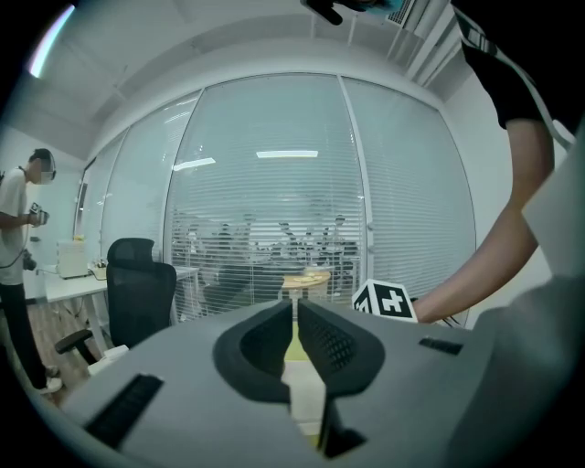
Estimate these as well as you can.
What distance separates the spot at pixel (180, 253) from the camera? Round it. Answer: Looks like 62 centimeters.
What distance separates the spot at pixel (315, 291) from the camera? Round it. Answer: Looks like 60 centimeters.
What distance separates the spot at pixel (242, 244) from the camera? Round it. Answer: Looks like 62 centimeters.
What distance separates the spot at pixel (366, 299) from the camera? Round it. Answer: Looks like 16 centimeters.
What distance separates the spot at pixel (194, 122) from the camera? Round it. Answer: Looks like 66 centimeters.
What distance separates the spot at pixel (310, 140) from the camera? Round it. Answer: Looks like 64 centimeters.
